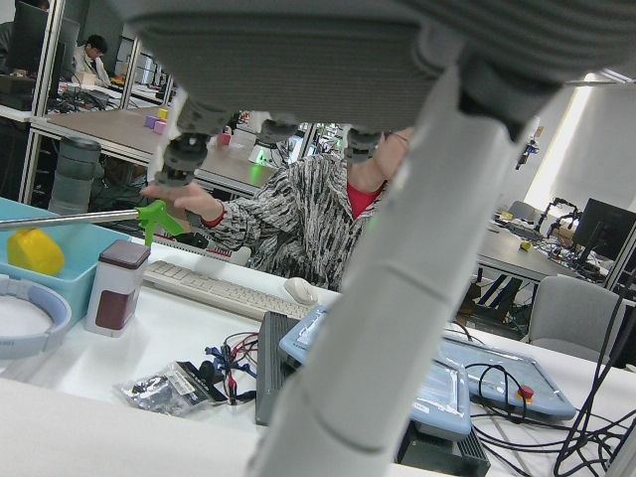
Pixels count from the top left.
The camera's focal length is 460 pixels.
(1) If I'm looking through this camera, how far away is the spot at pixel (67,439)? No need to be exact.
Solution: 0.42m
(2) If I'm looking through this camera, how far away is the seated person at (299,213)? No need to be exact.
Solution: 1.21m
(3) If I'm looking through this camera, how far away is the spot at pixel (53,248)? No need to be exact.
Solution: 0.77m
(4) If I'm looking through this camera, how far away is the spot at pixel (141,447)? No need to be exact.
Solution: 0.44m
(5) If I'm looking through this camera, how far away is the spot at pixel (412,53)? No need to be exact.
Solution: 0.08m
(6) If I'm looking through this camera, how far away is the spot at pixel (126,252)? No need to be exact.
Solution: 0.72m
